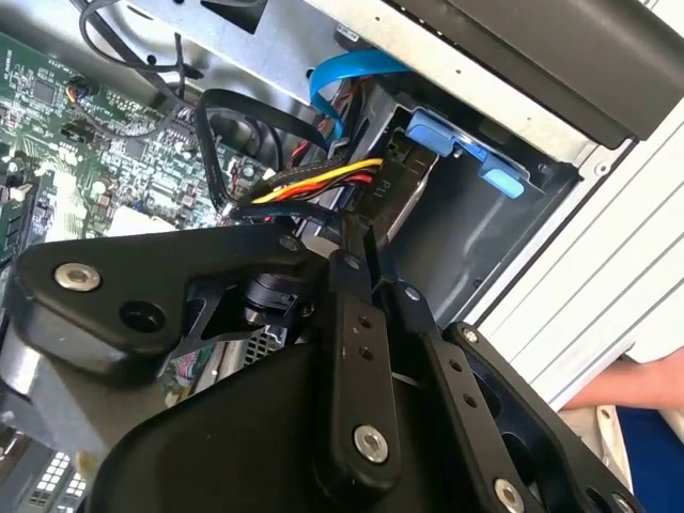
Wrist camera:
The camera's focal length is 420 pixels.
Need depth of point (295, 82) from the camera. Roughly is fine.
Roughly 19 centimeters.
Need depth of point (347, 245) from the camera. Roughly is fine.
Roughly 13 centimeters.
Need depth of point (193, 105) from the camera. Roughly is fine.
Roughly 26 centimeters.
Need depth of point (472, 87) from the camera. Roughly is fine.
Roughly 13 centimeters.
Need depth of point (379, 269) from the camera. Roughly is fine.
Roughly 13 centimeters.
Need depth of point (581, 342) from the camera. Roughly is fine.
Roughly 41 centimeters.
